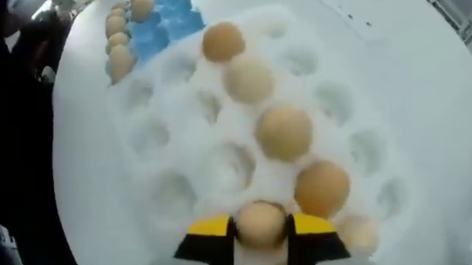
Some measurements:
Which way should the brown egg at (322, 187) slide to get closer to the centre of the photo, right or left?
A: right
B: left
B
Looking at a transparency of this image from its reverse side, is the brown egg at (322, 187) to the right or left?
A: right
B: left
B
